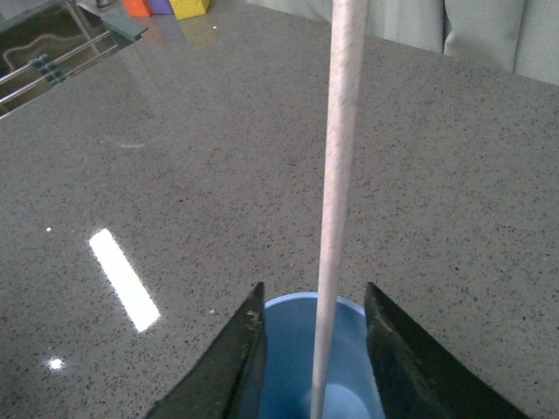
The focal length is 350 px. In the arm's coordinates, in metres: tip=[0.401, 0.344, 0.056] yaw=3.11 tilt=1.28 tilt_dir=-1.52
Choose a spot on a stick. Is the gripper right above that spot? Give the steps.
Stick: at (336, 193)
Where the gripper would land: (349, 415)
Error right in the image ≈ 0.013 m (as if seen from straight overhead; perspective puts the point's pixel left of the landing spot)
Error up in the image ≈ 0.004 m
Image right, in the arm's axes = (cos(yaw), sin(yaw)) = (cos(3.11), sin(3.11)) = (-1.000, 0.032)
Image up, in the arm's axes = (-sin(yaw), cos(yaw)) = (-0.032, -1.000)
Move = error right · image right + error up · image up = 0.013 · (-1.000, 0.032) + 0.004 · (-0.032, -1.000) = (-0.013, -0.004) m
Goal = tip + move = (0.401, 0.344) + (-0.013, -0.004) = (0.388, 0.340) m
Distance to move = √((-0.013)² + (-0.004)²) = 0.014 m
Lined up (within 0.02 m)? 0.014 < 0.02, so yes
